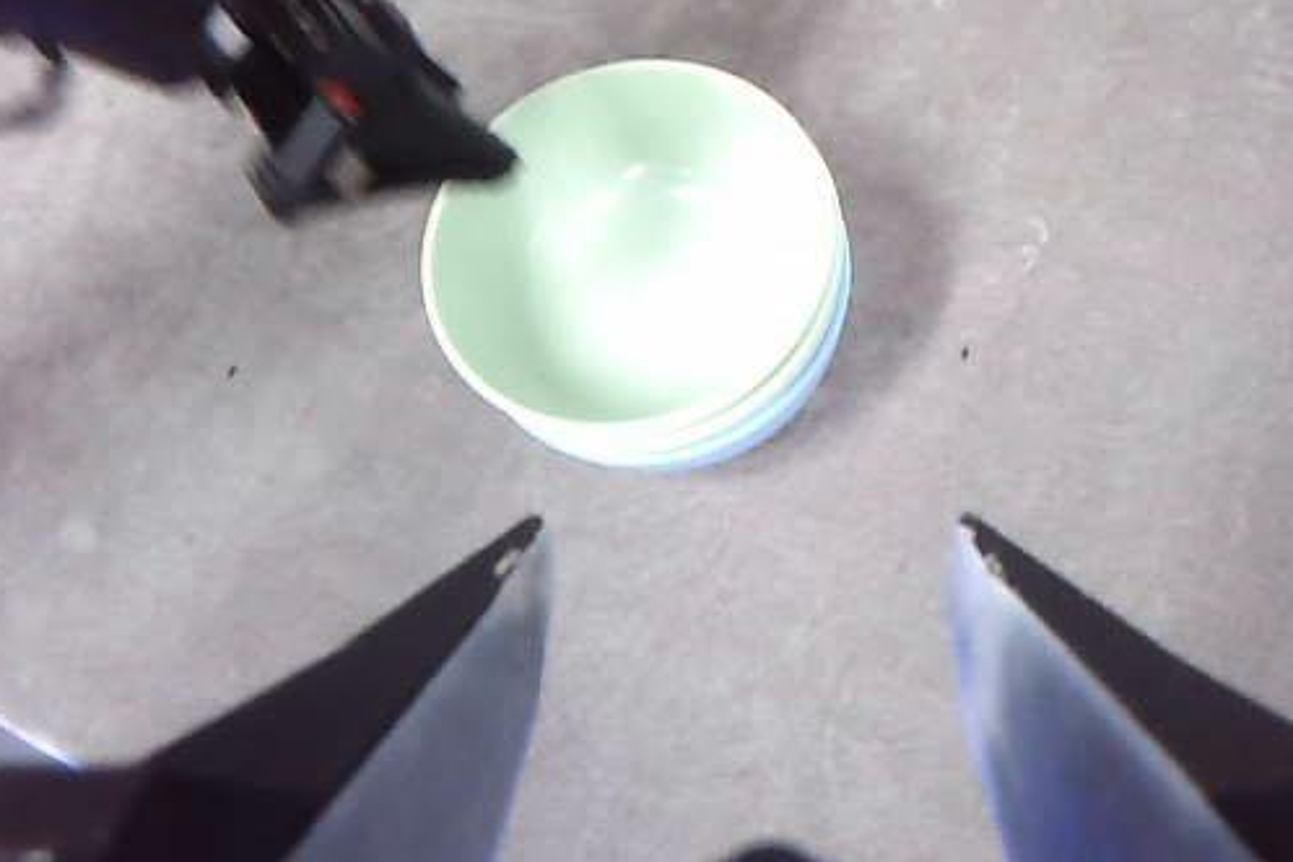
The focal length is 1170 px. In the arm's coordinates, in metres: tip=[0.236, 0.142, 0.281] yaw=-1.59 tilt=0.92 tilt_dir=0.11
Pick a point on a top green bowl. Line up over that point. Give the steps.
Top green bowl: at (619, 286)
Where the gripper would land: (885, 847)
Error right in the picture ≈ -0.090 m
Error up in the picture ≈ 0.191 m
Picture right, in the arm's axes = (cos(yaw), sin(yaw)) = (cos(-1.59), sin(-1.59)) = (-0.019, -1.000)
Picture up, in the arm's axes = (-sin(yaw), cos(yaw)) = (1.000, -0.019)
Move = error right · picture right + error up · picture up = -0.090 · (-0.019, -1.000) + 0.191 · (1.000, -0.019) = (0.193, 0.086) m
New position = tip + move = (0.236, 0.142) + (0.193, 0.086) = (0.429, 0.228) m
Distance to move = √(0.193² + 0.086²) = 0.211 m
Lined up already (within 0.02 m)? 0.211 ≥ 0.02, so no
